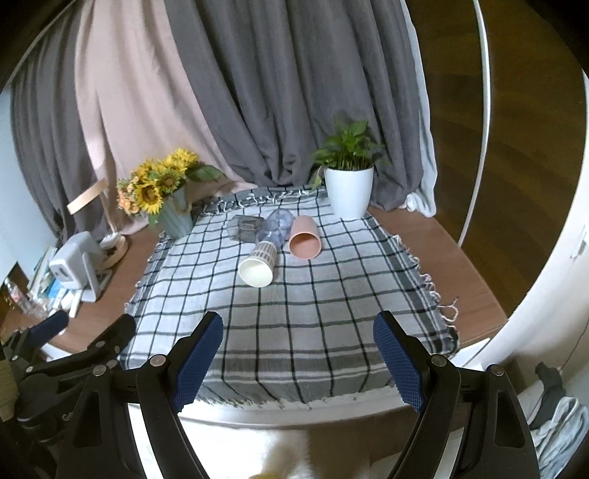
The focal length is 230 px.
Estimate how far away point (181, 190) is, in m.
0.606
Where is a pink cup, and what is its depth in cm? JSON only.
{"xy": [304, 237], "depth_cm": 53.4}
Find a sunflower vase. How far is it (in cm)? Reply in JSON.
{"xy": [168, 201], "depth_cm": 58.2}
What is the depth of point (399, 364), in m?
0.080
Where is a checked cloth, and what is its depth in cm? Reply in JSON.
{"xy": [295, 306], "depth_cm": 43.2}
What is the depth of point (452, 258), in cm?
47.5
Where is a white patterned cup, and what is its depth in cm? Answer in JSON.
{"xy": [257, 266], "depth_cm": 45.4}
